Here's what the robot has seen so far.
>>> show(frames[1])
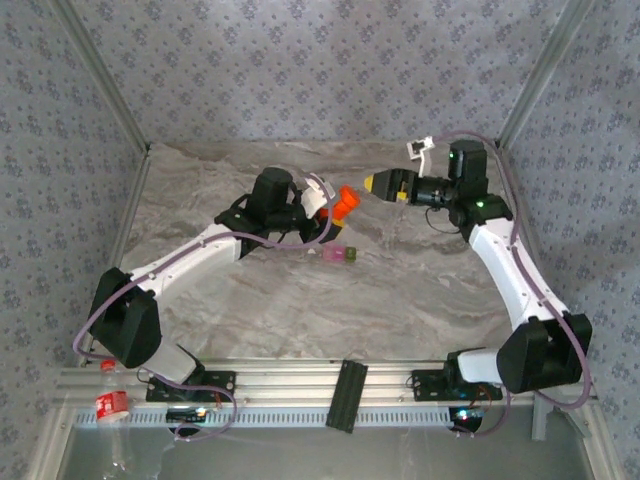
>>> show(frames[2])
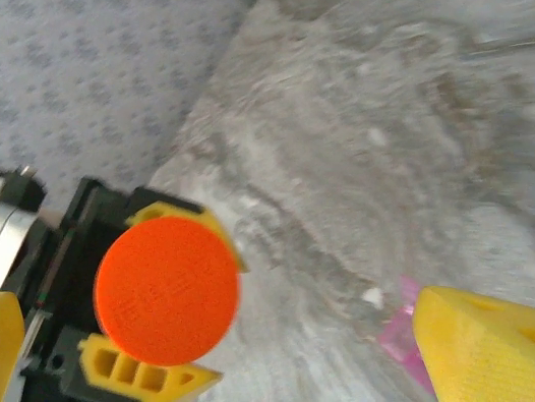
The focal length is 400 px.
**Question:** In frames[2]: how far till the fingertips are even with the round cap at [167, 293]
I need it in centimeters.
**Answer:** 3.3

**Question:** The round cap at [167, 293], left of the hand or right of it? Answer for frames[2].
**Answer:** left

